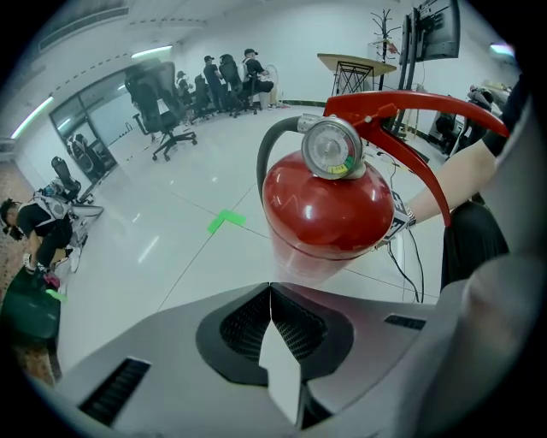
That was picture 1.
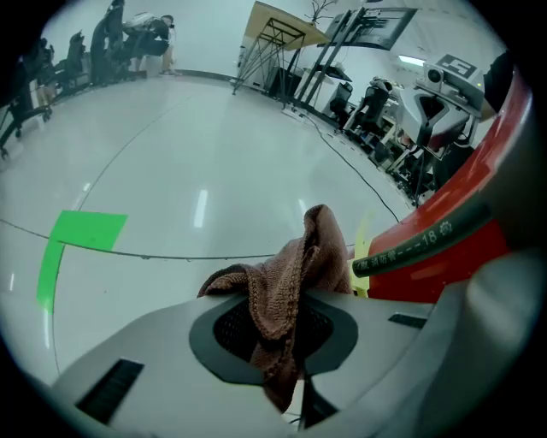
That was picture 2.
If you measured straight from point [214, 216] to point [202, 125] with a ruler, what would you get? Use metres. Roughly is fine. 0.29
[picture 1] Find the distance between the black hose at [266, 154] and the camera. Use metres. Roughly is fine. 0.15
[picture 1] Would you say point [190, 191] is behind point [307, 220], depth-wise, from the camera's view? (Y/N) Y
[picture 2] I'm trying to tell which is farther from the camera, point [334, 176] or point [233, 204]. point [334, 176]
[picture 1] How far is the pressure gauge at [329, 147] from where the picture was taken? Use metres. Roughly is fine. 0.07
